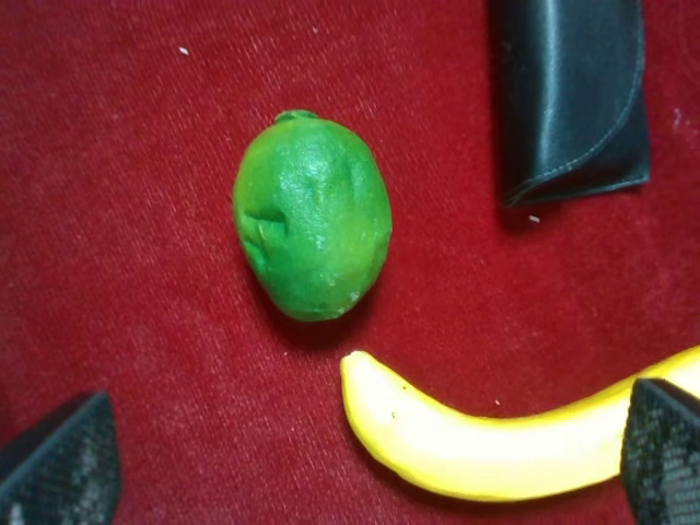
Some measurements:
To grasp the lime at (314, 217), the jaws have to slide left.
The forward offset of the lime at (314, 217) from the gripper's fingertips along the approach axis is 129 mm.
